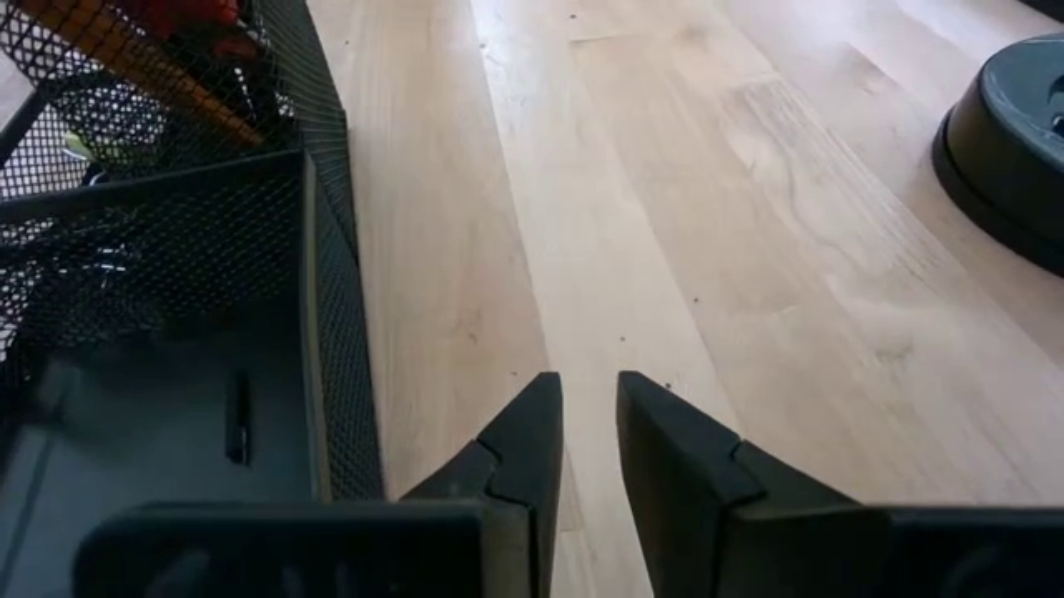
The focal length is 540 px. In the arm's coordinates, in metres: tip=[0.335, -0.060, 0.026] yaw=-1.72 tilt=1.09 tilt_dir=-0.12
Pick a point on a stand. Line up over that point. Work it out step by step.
Stand: at (1014, 142)
Going straight down, the gripper lands at: (583, 473)
Offset right in the picture ≈ 0.147 m
Offset up in the picture ≈ 0.098 m
Picture right, in the arm's axes = (cos(yaw), sin(yaw)) = (cos(-1.72), sin(-1.72)) = (-0.149, -0.989)
Picture up, in the arm's axes = (-sin(yaw), cos(yaw)) = (0.989, -0.149)
Move = offset right × picture right + offset up × picture up = 0.147 × (-0.149, -0.989) + 0.098 × (0.989, -0.149) = (0.075, -0.160) m
Target = tip + move = (0.335, -0.060) + (0.075, -0.160) = (0.410, -0.220) m
Length of the move = √(0.075² + (-0.160)²) = 0.177 m
Lined up to begin with (within 0.02 m)? 0.177 ≥ 0.02, so no
